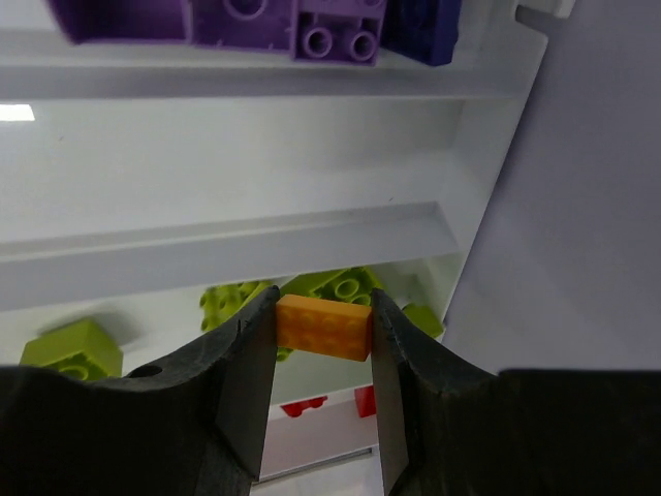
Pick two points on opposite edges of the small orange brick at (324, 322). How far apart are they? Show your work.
Physical size ≈ 1.8 cm
Endpoints: (319, 353), (328, 300)
Apparent size = √((328 − 319)² + (353 − 300)²) = 54 px
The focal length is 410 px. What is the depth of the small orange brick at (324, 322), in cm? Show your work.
Depth = focal length × physical size / apparent size = 410 × 1.8 / 54 = 13.7 cm
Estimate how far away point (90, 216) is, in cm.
17.1
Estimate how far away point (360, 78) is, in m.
0.16
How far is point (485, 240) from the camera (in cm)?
19.7
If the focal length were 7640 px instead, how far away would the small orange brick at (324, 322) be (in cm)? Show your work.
Depth = focal length × physical size / apparent size = 7640 × 1.8 / 54 = 254.7 cm
